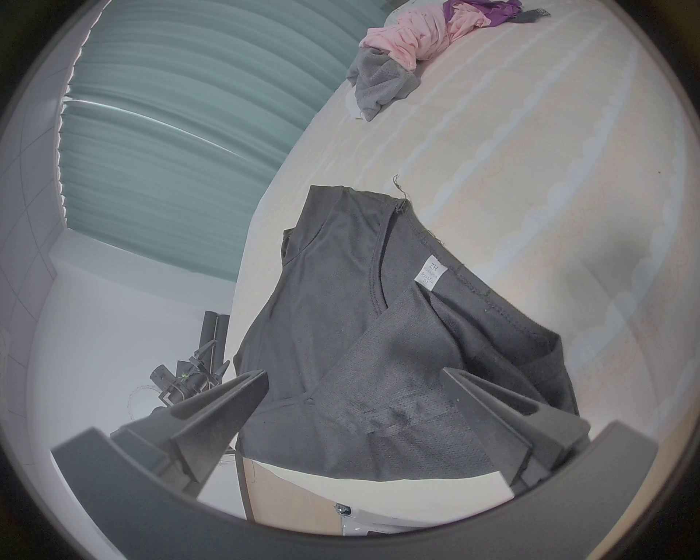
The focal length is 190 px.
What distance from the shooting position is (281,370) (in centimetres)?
26.5

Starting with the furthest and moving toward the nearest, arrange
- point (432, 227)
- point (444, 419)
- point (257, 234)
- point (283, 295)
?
1. point (257, 234)
2. point (283, 295)
3. point (432, 227)
4. point (444, 419)

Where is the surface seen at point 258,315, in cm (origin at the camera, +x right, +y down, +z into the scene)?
(-22.9, 8.9, 44.0)

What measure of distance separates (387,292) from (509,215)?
0.114 m

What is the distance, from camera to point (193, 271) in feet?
6.683

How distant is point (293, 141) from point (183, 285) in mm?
2089

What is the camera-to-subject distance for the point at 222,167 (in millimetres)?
1215

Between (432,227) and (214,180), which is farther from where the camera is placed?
(214,180)

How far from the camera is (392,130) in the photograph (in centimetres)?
23.7

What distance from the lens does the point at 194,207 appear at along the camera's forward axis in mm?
1416

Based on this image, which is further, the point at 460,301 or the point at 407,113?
the point at 407,113

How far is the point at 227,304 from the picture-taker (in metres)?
2.193

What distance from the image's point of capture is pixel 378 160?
0.242 meters

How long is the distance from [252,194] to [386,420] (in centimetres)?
184.2

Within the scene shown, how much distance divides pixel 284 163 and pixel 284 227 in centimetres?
83.1

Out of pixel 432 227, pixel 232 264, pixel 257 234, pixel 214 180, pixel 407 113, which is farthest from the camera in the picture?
pixel 232 264

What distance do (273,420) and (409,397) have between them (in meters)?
0.253

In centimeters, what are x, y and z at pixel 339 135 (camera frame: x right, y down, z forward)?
(-2.6, -36.1, 40.3)

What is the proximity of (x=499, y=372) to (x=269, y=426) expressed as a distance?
1.095ft

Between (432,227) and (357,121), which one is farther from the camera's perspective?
(357,121)

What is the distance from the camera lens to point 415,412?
105 millimetres

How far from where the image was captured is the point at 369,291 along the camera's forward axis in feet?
0.583

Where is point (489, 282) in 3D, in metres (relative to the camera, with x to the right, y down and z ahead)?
(0.091, 0.001, 0.107)
